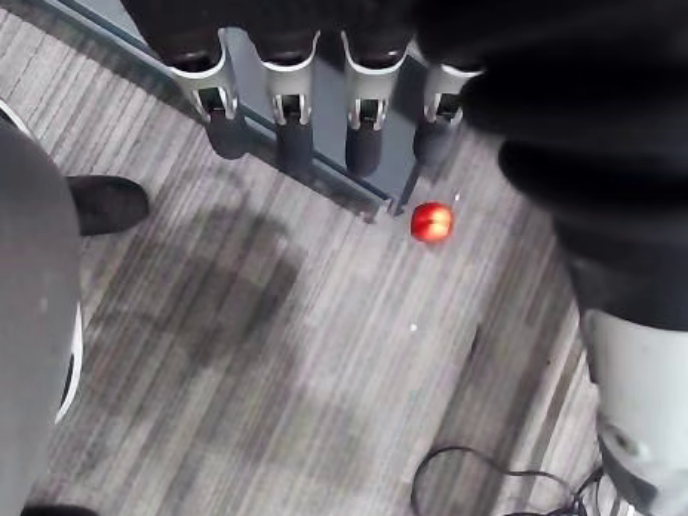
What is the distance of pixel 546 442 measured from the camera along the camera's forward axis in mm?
809

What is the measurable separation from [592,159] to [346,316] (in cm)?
62.4

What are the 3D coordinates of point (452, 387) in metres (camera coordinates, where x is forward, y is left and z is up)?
(0.745, -0.183, -0.216)

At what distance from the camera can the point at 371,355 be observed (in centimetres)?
69.8

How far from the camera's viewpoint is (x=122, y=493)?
58.2 cm

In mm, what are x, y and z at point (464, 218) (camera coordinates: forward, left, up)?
(749, -201, 65)

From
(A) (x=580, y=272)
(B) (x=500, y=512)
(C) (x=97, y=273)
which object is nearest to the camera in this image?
(A) (x=580, y=272)

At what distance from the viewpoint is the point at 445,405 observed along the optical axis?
74.0 cm

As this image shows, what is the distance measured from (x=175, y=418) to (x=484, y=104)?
2.079ft

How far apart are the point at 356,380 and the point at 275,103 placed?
591 millimetres

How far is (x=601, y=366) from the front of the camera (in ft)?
0.334

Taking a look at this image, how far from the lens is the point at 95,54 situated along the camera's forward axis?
57.4cm

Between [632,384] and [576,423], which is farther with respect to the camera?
[576,423]

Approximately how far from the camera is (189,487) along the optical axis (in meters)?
0.609

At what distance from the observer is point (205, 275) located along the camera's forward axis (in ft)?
2.032

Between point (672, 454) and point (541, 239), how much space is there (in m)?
0.743

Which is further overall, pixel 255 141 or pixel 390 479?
pixel 390 479

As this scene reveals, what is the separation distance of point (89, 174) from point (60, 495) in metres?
0.404

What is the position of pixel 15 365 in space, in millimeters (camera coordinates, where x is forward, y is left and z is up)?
(130, 95, -31)

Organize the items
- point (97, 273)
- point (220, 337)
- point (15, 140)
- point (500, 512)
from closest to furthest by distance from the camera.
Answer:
point (15, 140), point (97, 273), point (220, 337), point (500, 512)

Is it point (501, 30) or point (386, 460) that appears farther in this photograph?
point (386, 460)

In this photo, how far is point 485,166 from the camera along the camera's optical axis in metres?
0.761

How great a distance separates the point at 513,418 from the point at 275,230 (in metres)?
0.529
